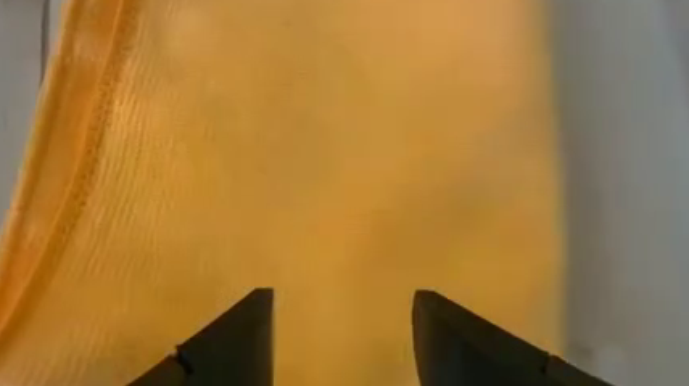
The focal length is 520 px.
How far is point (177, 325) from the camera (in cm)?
14.8
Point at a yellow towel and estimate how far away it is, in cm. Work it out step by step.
Position in the image: (290, 143)
Endpoints: (12, 206), (557, 206)
Size in pixels = 557 − 12 = 545 px
Physical size ≈ 16.8 cm
Depth = focal length × physical size / size in pixels = 520 × 16.8 / 545 = 16.0 cm
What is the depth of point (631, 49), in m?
0.188
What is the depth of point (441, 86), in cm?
17.6
